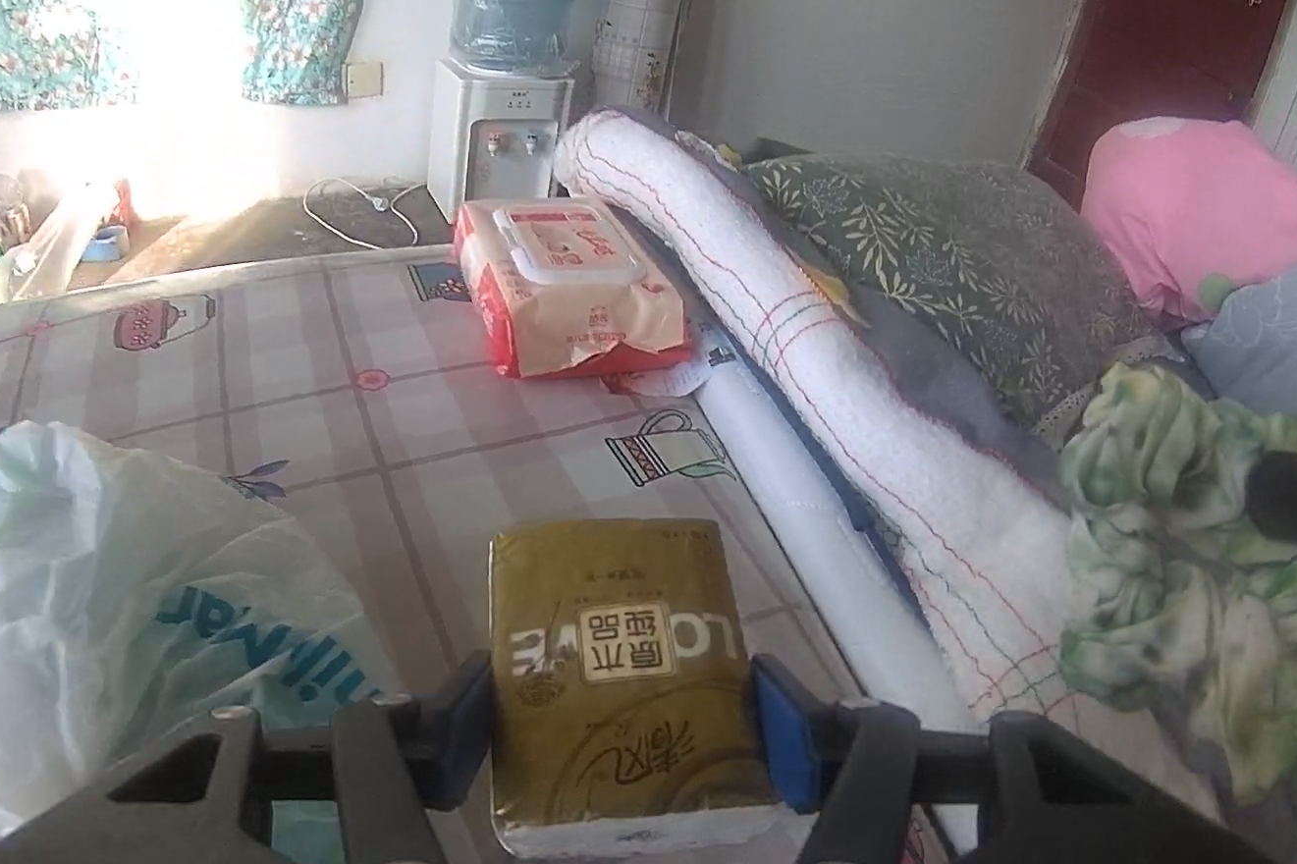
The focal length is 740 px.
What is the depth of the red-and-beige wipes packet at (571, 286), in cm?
44.4
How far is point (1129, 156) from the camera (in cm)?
62.0
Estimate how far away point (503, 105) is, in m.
1.413
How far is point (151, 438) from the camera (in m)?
0.350
